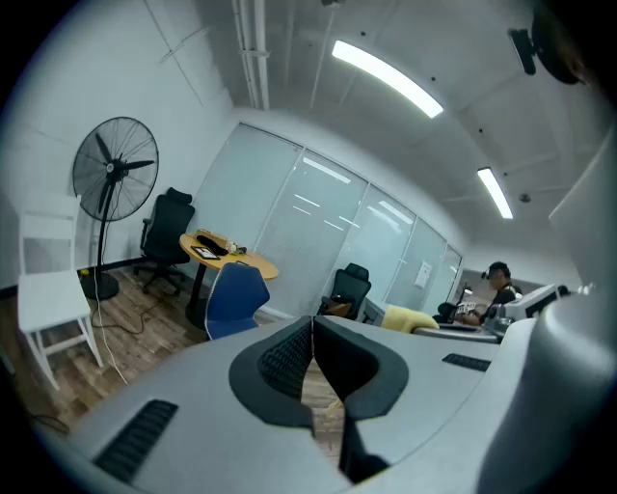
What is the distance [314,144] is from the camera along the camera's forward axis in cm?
179.4

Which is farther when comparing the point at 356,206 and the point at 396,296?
the point at 396,296

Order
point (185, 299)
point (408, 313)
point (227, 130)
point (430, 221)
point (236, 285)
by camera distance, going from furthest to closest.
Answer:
point (430, 221) > point (227, 130) > point (185, 299) > point (236, 285) > point (408, 313)

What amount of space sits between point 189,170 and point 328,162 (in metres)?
1.85

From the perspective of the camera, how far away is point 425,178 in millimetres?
2108

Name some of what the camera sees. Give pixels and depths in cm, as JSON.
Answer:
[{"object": "blue chair", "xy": [234, 296], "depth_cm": 83.2}]

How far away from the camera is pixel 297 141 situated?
173.8cm

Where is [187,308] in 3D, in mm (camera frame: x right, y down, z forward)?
(-1216, 617, 1141)

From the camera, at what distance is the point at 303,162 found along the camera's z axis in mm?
1800

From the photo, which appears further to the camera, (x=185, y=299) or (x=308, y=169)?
(x=308, y=169)

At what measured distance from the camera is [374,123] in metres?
1.85

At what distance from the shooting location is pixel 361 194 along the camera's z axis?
194.9 centimetres

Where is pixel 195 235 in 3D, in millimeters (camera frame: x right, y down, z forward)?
(-1038, -100, 1128)

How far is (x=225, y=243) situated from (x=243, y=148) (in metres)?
1.38

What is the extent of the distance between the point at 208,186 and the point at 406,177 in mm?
3027

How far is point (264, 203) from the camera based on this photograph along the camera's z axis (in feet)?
5.79

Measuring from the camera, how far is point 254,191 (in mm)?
1736

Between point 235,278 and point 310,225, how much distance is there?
1234 millimetres
